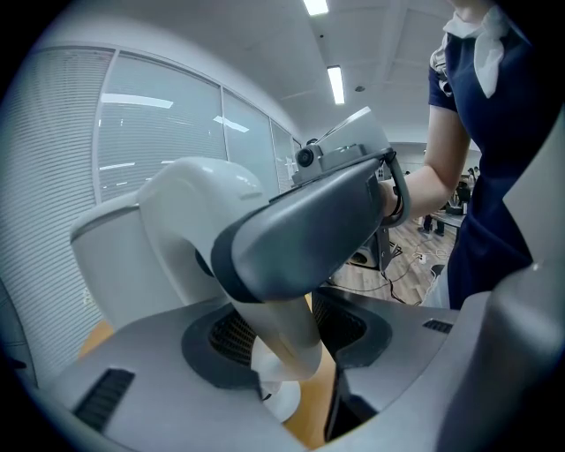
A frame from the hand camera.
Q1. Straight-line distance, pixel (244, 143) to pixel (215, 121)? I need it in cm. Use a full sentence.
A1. The distance separating pixel (244, 143) and pixel (215, 121) is roughly 42 centimeters.

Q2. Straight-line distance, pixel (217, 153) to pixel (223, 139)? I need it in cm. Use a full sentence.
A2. The distance separating pixel (217, 153) and pixel (223, 139) is roughly 18 centimeters.

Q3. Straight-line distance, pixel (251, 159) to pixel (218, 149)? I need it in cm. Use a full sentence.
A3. The distance separating pixel (251, 159) and pixel (218, 149) is roughly 49 centimeters.

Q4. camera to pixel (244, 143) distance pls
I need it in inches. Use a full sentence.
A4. The depth of pixel (244, 143) is 54 inches.

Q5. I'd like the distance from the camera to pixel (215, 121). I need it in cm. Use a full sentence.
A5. In this image, the depth of pixel (215, 121) is roughly 98 centimeters.

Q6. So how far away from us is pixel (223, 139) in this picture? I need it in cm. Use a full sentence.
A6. The camera sees pixel (223, 139) at a depth of 110 centimeters.

